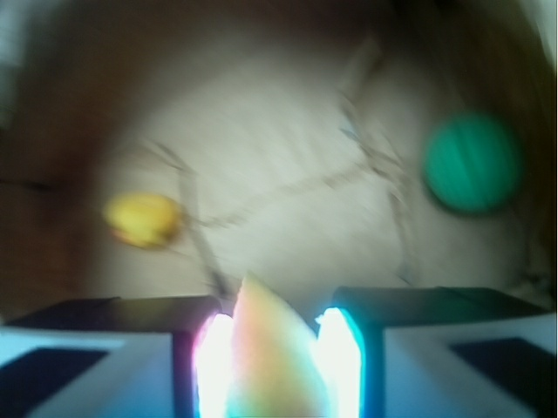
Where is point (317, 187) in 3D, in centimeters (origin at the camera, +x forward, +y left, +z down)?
(15.4, -2.8, -1.4)

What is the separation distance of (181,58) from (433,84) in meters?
0.135

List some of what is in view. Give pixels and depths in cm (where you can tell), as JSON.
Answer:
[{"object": "sponge", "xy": [271, 357]}, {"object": "rubber duck", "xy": [142, 219], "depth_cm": 16.0}]

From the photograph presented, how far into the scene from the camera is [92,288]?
0.175 metres

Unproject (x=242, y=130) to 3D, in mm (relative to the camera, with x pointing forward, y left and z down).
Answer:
(163, 13, -47)

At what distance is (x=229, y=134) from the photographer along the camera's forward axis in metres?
0.164

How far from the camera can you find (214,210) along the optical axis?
164 millimetres

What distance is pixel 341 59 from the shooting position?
147mm

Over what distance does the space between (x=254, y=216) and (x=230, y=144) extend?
0.044m

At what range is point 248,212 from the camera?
6.32 inches

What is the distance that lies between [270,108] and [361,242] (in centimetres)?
8.8

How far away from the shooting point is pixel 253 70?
15.8 cm

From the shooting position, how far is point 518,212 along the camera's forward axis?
13.3 cm

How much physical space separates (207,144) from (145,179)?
4.5cm

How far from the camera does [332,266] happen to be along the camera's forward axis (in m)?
0.150
